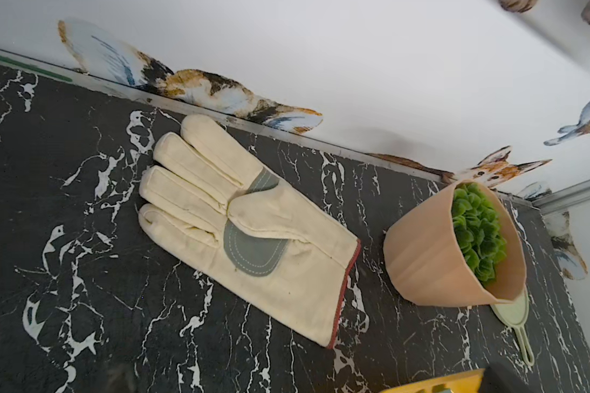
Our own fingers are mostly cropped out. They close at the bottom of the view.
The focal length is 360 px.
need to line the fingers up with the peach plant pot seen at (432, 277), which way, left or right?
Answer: right
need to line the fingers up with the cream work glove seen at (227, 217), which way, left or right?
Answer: left
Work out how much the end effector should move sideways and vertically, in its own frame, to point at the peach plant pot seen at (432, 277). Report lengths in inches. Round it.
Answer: 5 inches to the right / 7 inches down
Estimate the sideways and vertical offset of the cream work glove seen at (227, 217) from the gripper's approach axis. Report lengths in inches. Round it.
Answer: 3 inches to the left / 4 inches down
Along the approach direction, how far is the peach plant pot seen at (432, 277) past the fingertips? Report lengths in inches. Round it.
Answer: 10 inches
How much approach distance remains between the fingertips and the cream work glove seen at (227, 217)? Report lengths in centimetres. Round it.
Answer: 24 centimetres
